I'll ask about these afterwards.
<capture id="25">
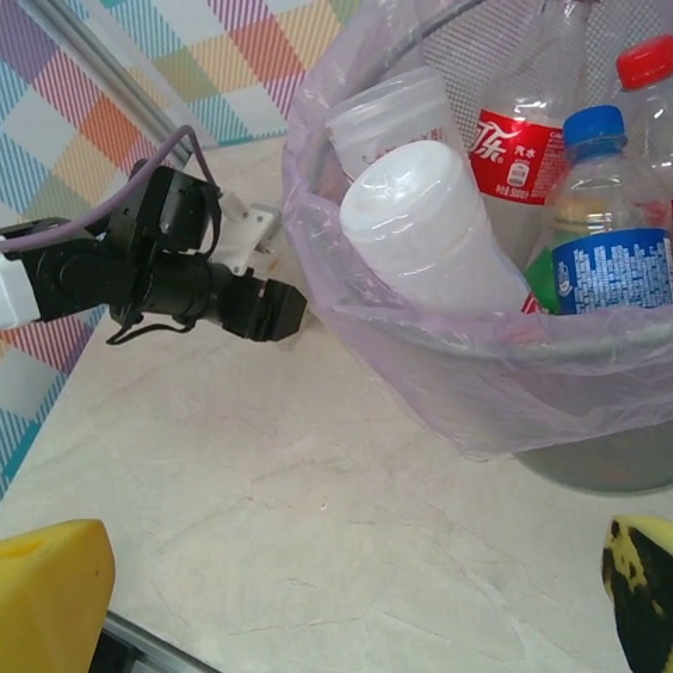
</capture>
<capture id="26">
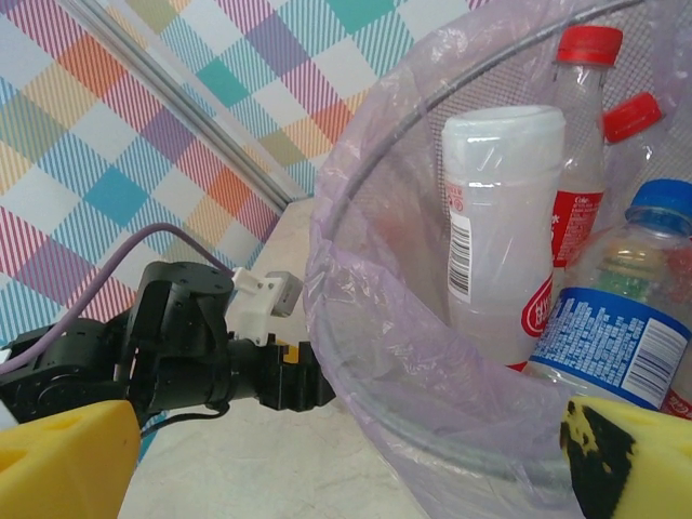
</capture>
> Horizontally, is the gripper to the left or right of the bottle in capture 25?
Left.
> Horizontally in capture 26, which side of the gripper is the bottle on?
Right.
